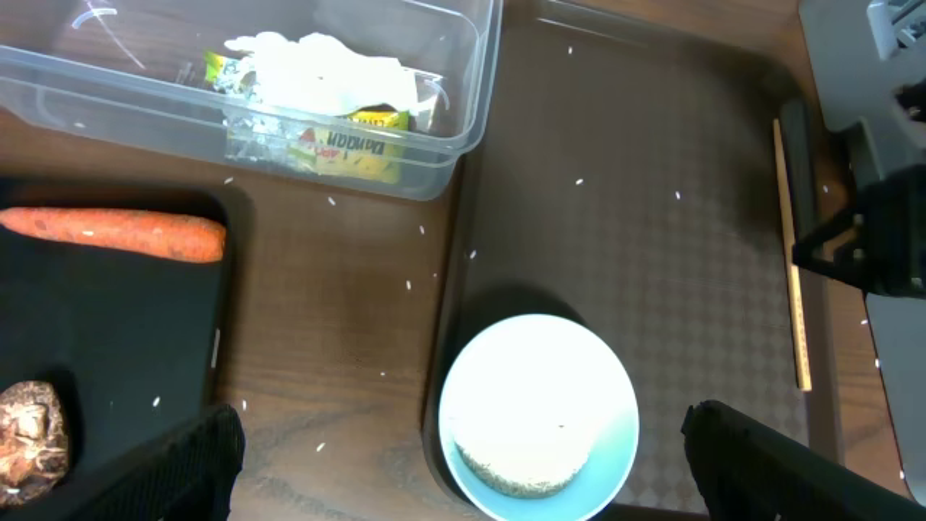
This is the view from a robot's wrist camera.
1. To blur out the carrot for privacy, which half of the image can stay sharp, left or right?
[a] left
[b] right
[b] right
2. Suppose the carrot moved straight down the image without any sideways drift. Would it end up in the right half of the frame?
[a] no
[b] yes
[a] no
